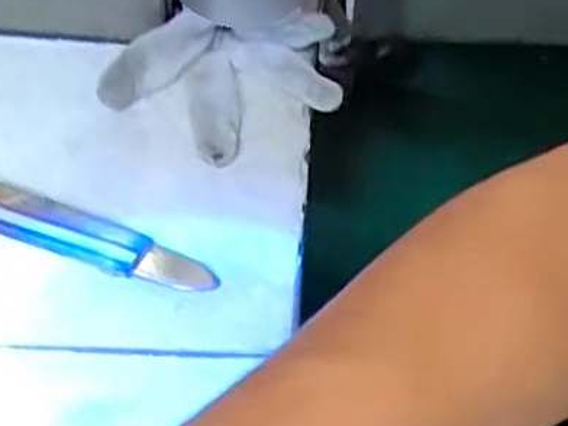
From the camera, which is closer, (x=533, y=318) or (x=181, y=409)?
(x=533, y=318)

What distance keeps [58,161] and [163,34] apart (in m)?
0.092

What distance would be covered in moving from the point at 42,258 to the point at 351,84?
0.872m

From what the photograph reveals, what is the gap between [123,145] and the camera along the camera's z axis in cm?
46.9

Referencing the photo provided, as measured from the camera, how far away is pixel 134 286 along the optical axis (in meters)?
0.430

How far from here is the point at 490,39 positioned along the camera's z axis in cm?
133.8

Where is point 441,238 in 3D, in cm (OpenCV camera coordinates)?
(5.6, 0.9, 29.3)

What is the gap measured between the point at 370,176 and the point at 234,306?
778 millimetres

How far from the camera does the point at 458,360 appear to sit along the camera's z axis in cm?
26.3

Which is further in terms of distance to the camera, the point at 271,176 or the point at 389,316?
the point at 271,176

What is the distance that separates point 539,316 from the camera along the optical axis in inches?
10.85

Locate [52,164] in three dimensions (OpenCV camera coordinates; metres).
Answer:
(-0.125, -0.027, 0.470)

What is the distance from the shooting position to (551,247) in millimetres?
275

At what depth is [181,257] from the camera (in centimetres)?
44.1

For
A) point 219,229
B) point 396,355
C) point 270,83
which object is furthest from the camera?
point 270,83

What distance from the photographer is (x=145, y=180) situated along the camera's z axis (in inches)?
18.18

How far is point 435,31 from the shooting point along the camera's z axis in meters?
1.325

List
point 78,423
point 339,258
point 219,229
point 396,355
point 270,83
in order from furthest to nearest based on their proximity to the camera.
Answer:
point 339,258, point 270,83, point 219,229, point 78,423, point 396,355

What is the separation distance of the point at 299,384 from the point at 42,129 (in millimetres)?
291

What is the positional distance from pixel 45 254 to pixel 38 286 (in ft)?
0.060

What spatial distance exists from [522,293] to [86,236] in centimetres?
24.2

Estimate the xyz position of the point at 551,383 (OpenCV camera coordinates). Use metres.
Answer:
(0.093, 0.060, 0.284)

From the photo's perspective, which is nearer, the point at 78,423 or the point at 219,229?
the point at 78,423
